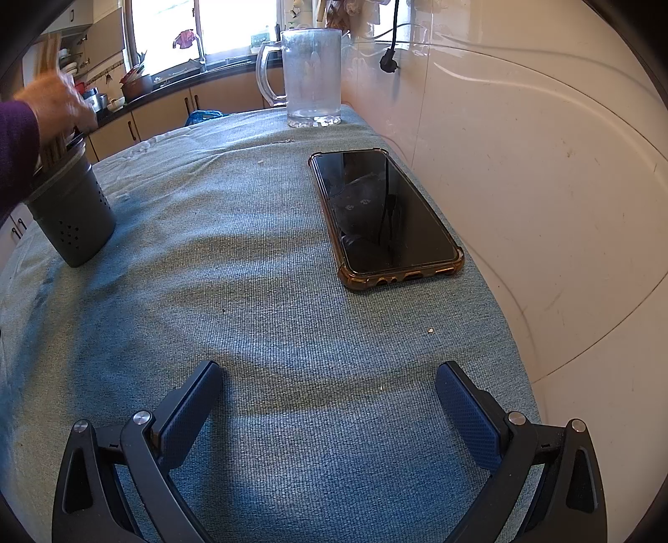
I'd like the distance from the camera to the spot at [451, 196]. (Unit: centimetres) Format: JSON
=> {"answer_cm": 35.2}
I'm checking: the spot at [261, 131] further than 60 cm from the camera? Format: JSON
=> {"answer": false}
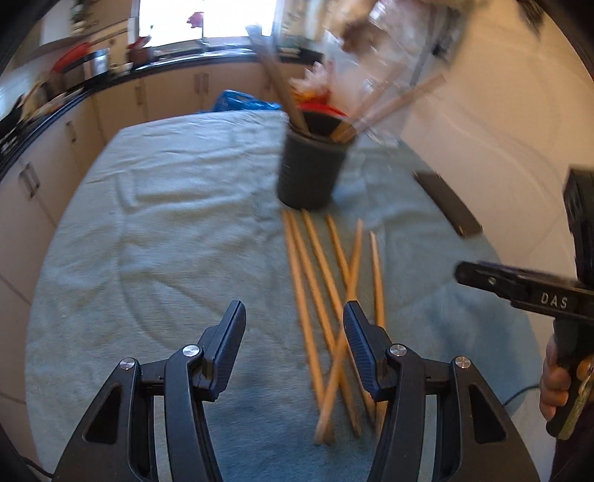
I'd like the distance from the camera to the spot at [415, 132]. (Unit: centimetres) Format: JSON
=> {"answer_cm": 58.4}
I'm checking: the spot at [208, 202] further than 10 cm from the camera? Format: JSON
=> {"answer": true}
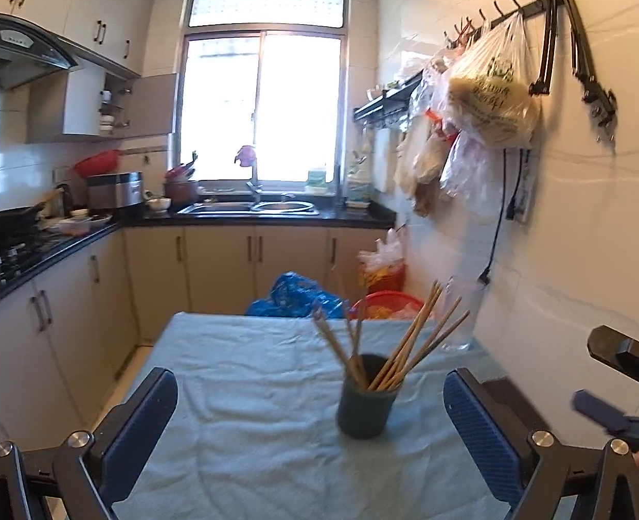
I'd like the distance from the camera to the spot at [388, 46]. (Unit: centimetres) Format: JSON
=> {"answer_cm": 157.6}
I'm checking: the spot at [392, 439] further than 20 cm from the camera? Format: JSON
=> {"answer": true}
